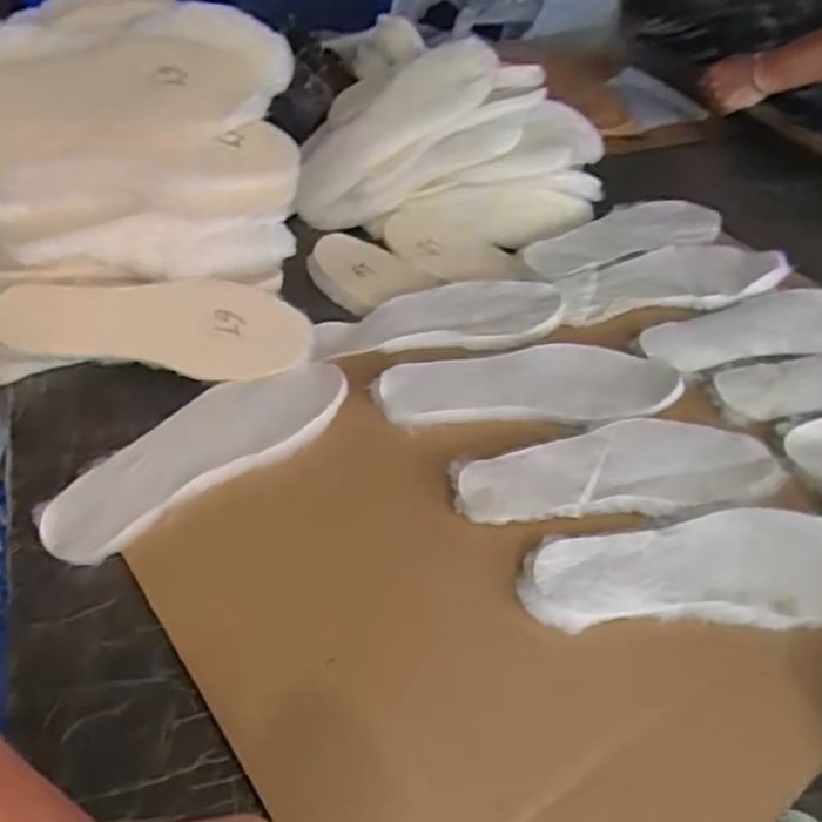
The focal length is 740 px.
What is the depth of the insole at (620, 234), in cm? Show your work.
Endpoints: (521, 259), (718, 213)
Real size ≈ 24.6 cm
Apparent size = sqrt((718 - 521)^2 + (259 - 213)^2) = 202 px
Depth = focal length * real size / apparent size = 740 * 24.6 / 202 = 90.1 cm
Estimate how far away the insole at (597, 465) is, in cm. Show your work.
Endpoints: (451, 478), (779, 459)
Real size ≈ 28.5 cm
Apparent size = sqrt((779 - 451)^2 + (478 - 459)^2) = 329 px
Depth = focal length * real size / apparent size = 740 * 28.5 / 329 = 64.1 cm
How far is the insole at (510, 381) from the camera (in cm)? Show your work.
Endpoints: (372, 387), (685, 383)
Real size ≈ 29.8 cm
Apparent size = sqrt((685 - 372)^2 + (387 - 383)^2) = 313 px
Depth = focal length * real size / apparent size = 740 * 29.8 / 313 = 70.5 cm
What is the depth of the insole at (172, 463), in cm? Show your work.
Endpoints: (41, 540), (341, 369)
Real size ≈ 29.9 cm
Apparent size = sqrt((341 - 41)^2 + (540 - 369)^2) = 345 px
Depth = focal length * real size / apparent size = 740 * 29.9 / 345 = 64.1 cm
